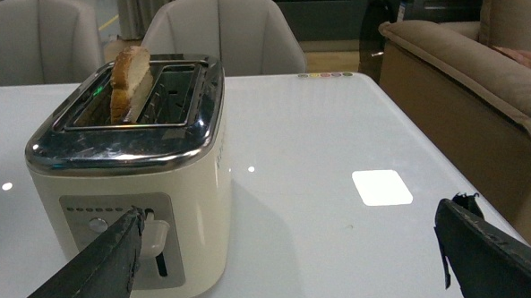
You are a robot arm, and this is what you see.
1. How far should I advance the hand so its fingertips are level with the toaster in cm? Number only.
13.3
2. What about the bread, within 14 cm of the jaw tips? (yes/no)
no
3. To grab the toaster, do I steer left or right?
left
